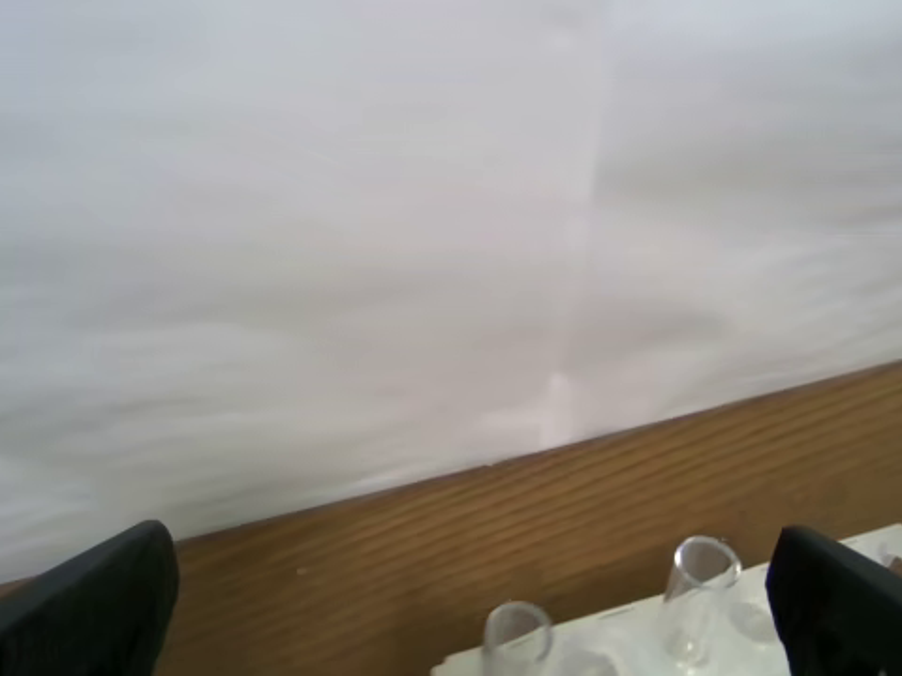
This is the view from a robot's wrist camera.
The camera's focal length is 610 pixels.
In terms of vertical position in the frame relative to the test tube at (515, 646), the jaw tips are further up.
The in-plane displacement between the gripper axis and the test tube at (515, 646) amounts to 11 millimetres to the right and 91 millimetres down.
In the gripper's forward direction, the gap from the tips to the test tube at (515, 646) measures 53 millimetres.
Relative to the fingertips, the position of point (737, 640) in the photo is lower.
